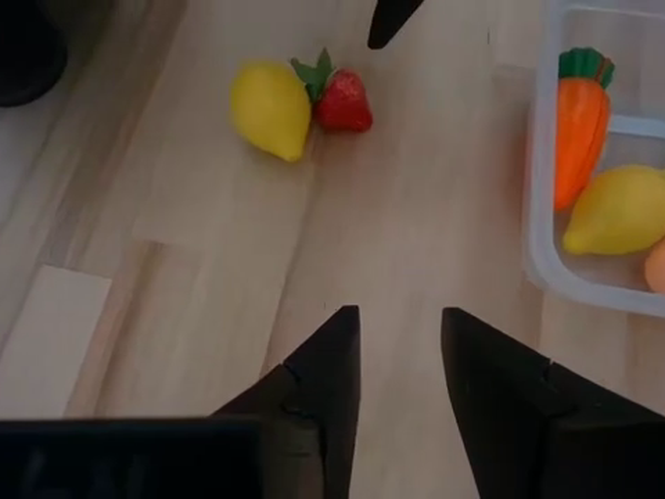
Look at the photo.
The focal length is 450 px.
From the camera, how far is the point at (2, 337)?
approx. 24.8 cm
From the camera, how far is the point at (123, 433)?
approx. 3.6 cm
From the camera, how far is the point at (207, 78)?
approx. 29.3 cm
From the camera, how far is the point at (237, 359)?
approx. 24.0 cm
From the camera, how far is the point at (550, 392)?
approx. 6.2 cm
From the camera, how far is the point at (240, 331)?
approx. 24.5 cm
